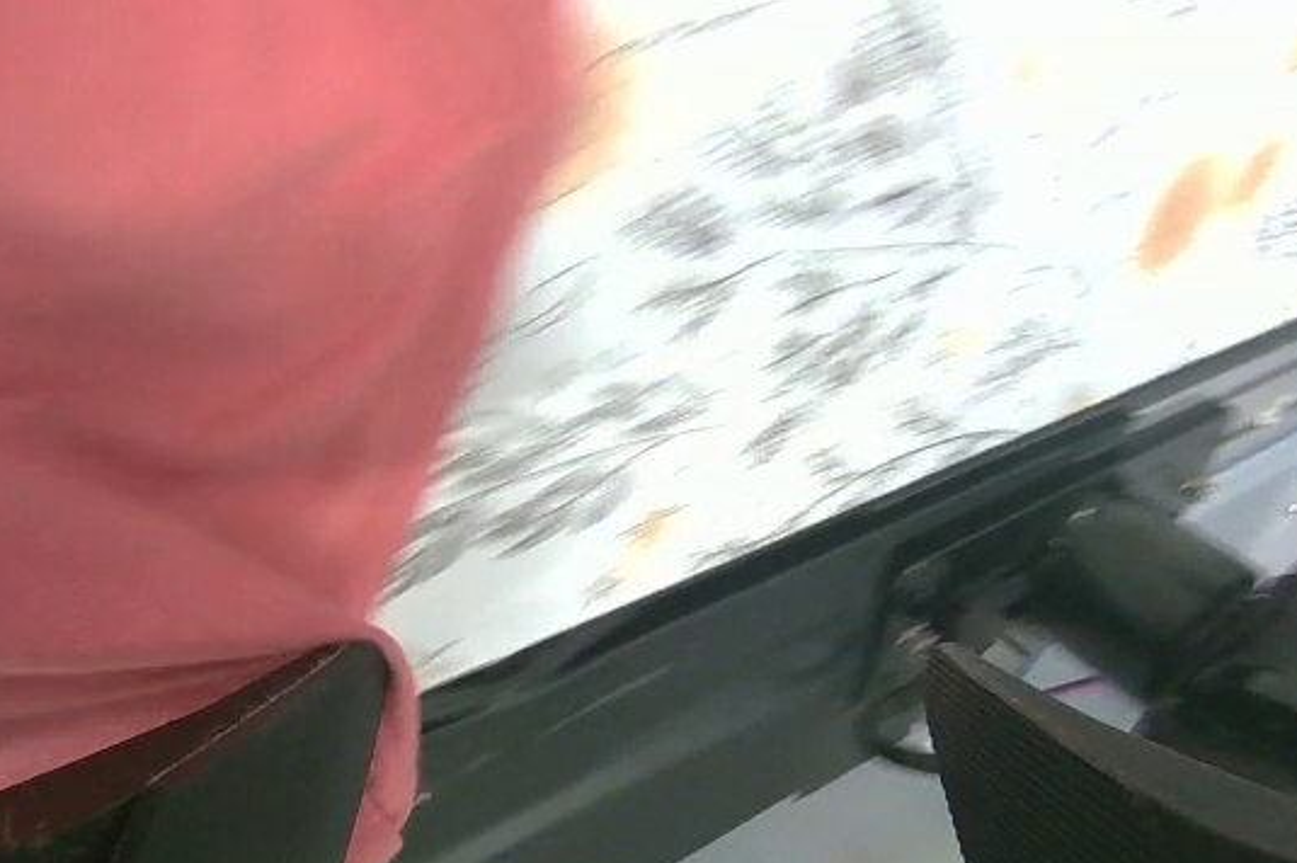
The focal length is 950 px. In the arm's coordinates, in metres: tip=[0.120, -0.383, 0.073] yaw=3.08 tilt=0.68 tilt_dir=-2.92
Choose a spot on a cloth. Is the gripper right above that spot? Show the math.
Cloth: pixel (214, 199)
Going straight down, the gripper lands at: (471, 496)
Error right in the image ≈ -0.031 m
Error up in the image ≈ 0.064 m
Image right, in the arm's axes = (cos(yaw), sin(yaw)) = (cos(3.08), sin(3.08)) = (-0.998, 0.062)
Image up, in the arm's axes = (-sin(yaw), cos(yaw)) = (-0.062, -0.998)
Move = error right · image right + error up · image up = -0.031 · (-0.998, 0.062) + 0.064 · (-0.062, -0.998) = (0.027, -0.066) m
Target = tip + move = (0.120, -0.383) + (0.027, -0.066) = (0.147, -0.449) m
Length of the move = √(0.027² + (-0.066)²) = 0.071 m
Lined up (within 0.02 m)? 0.071 ≥ 0.02, so no
